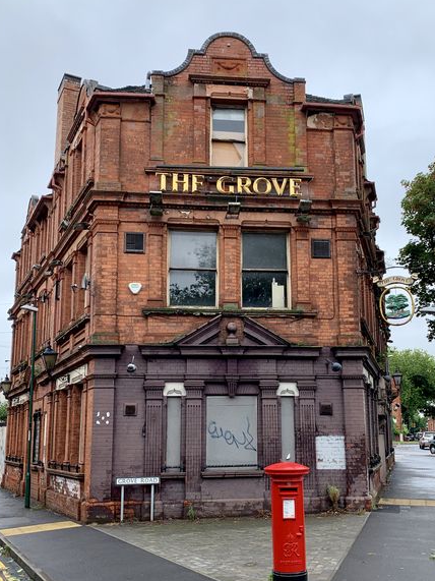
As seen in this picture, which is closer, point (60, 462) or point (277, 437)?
point (277, 437)

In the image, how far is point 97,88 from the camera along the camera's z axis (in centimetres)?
1703

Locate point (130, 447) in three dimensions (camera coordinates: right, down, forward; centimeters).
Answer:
(-195, 351, 1536)

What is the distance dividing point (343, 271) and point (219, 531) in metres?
6.87

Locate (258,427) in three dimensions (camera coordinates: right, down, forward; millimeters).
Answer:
(943, 3144, 15737)

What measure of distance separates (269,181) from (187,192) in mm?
2043

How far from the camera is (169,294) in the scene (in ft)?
53.9

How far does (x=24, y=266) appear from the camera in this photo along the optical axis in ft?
101

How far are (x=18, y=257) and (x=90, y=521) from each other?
21.0 metres

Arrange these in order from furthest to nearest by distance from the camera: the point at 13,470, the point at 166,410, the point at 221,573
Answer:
1. the point at 13,470
2. the point at 166,410
3. the point at 221,573

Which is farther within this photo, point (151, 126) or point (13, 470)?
point (13, 470)

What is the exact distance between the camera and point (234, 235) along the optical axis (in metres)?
16.6

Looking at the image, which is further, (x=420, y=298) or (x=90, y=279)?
(x=420, y=298)

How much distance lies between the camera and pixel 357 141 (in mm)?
18976

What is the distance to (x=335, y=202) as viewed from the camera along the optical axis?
1671 cm

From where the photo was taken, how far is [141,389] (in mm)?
15661

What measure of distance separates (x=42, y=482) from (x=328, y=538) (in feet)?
39.1

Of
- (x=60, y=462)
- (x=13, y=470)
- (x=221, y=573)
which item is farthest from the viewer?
(x=13, y=470)

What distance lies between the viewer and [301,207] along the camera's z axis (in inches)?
649

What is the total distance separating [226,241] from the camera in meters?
16.6

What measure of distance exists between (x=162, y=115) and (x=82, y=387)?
7102 millimetres

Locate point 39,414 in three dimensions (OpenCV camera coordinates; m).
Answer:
(-6.18, 4.30, 23.74)

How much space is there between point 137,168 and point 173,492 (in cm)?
763
